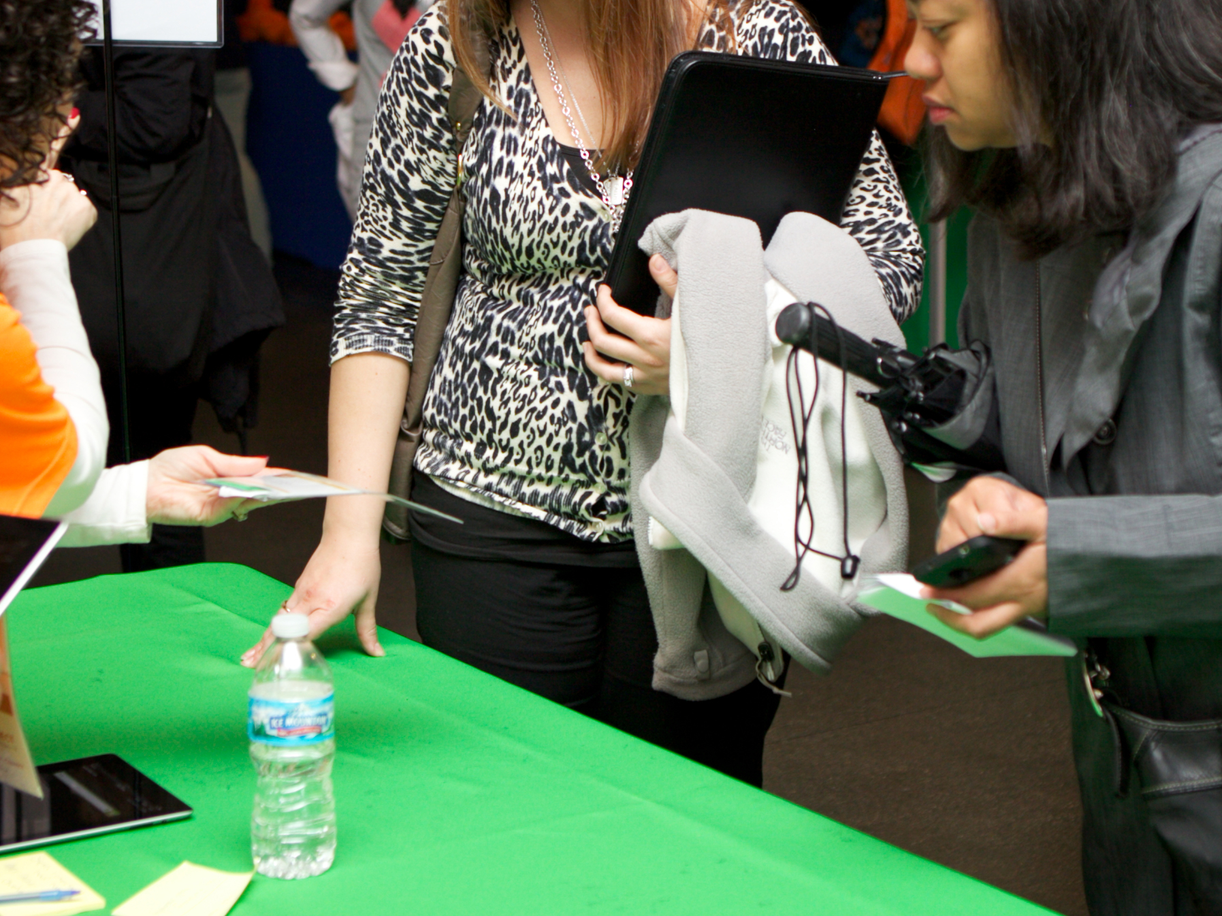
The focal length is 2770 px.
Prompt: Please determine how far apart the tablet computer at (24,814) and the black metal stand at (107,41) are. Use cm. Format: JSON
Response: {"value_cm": 97}

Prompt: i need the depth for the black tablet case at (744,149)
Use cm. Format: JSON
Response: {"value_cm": 229}

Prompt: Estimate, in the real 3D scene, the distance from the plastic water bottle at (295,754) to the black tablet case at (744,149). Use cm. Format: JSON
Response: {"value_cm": 65}

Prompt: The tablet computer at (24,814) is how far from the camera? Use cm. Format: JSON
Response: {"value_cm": 205}

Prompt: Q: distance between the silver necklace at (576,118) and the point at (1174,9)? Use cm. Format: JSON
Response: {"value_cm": 69}

